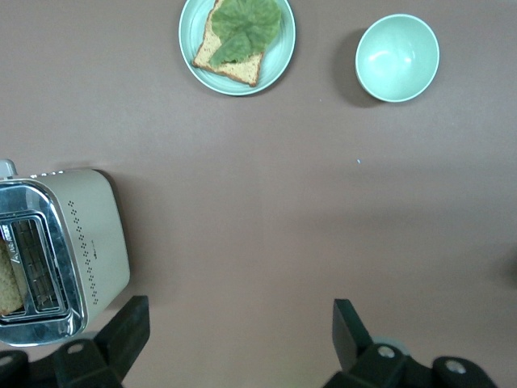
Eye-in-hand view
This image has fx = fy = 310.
Prompt: The toaster at (61, 232) left of the gripper? Write 1 for yes and 0 for no.
Response: 1

Prompt: At what distance from the camera does the toaster at (61, 232) appear? A rough figure will do.
Response: Around 0.44 m.

